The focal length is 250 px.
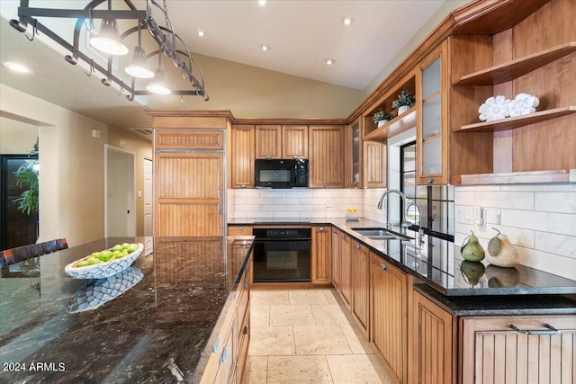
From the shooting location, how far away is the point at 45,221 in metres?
3.48

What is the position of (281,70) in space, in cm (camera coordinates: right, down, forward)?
(-11, -190, 390)

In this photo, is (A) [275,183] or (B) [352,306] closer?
(B) [352,306]

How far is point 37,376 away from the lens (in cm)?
55

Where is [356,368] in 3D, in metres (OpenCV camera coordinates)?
(0.53, 1.37, 1.93)

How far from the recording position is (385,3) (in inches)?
82.4

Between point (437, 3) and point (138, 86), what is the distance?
3745 mm

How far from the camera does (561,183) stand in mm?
1229

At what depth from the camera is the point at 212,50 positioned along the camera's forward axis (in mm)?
3770

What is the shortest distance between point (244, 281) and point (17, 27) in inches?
65.7

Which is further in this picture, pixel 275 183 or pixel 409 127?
pixel 275 183

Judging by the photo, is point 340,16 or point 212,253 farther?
point 340,16

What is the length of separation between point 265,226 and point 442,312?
239 cm

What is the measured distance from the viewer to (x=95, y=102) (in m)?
3.42

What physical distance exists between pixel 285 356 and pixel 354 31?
3.13 meters

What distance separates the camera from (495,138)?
1.57 meters

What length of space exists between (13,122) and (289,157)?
16.0 feet

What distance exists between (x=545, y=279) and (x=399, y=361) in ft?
3.02

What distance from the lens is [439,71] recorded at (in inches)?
65.7

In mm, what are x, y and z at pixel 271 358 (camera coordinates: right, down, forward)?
(-137, 1365, 2045)

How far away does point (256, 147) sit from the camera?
3.64 metres

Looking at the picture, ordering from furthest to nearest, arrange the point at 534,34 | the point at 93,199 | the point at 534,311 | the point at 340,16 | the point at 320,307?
the point at 93,199, the point at 320,307, the point at 340,16, the point at 534,34, the point at 534,311

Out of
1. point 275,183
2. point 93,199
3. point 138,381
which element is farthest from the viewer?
point 93,199
